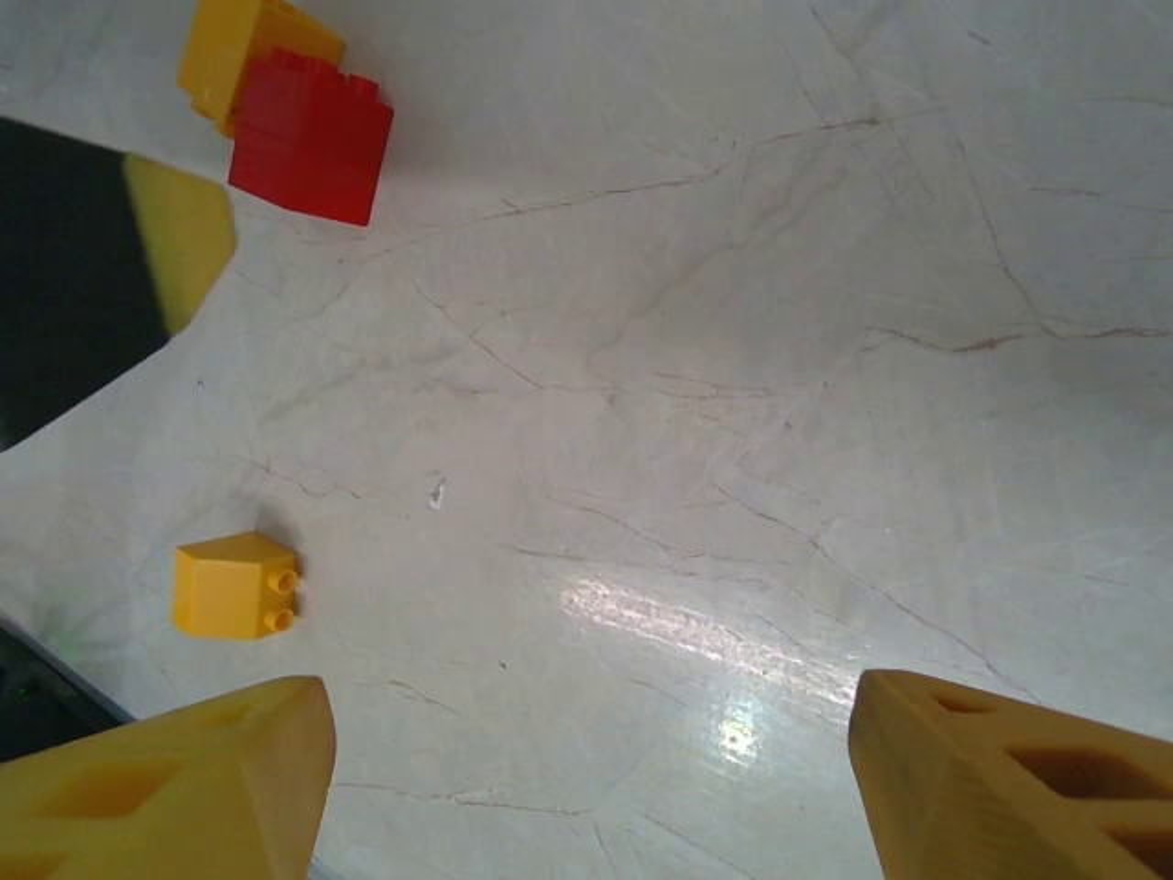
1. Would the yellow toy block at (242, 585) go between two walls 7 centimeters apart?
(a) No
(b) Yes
(b)
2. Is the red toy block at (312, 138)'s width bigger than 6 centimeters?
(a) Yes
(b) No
(b)
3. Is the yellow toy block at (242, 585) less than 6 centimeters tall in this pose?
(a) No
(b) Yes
(b)
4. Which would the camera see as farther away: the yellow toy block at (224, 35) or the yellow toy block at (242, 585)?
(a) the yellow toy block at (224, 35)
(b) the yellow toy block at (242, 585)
(b)
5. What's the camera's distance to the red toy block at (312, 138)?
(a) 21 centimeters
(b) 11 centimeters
(a)
